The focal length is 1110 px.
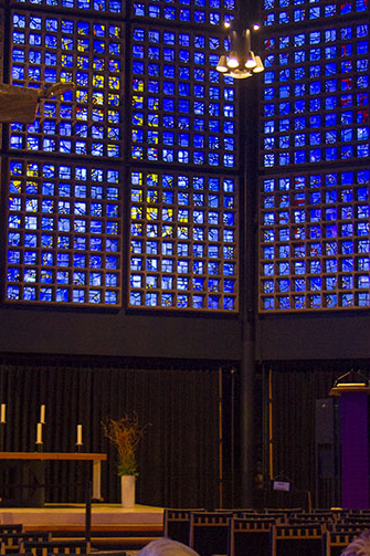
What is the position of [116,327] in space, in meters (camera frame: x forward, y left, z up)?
(22.54, 1.40, -1.02)

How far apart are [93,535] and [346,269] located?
8.48m

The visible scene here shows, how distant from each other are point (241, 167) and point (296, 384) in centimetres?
478

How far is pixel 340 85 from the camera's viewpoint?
77.7ft

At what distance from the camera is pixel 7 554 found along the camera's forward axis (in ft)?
24.2

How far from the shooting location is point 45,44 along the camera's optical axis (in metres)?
22.8

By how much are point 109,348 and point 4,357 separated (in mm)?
2193

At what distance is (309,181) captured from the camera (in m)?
23.6

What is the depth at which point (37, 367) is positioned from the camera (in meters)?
22.8

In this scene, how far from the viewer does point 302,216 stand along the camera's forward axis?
23.6 metres

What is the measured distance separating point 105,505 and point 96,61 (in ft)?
30.1

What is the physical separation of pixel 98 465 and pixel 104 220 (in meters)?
5.27

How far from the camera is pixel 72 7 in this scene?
23100mm

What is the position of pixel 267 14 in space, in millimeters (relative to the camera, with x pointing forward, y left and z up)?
(24388, -1805, 5745)

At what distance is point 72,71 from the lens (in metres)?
22.9

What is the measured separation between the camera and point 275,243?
23.6 metres

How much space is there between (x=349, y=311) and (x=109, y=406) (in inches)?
211

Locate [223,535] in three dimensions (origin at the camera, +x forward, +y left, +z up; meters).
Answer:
(12.60, -0.44, -2.93)
